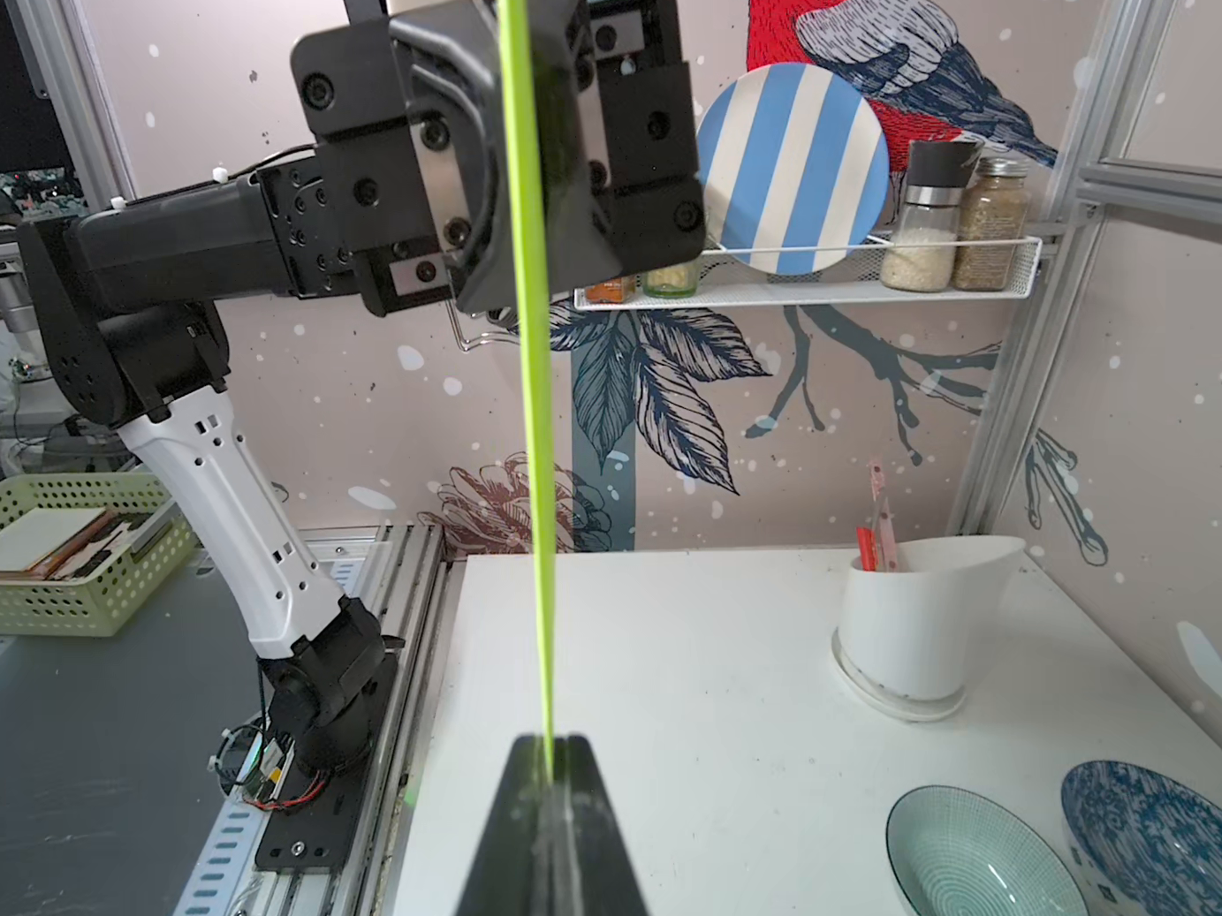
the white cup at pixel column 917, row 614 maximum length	16cm
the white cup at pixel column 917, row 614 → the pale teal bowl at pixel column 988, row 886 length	17cm
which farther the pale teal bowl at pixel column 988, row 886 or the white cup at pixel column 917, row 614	the white cup
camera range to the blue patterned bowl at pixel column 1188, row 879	42cm
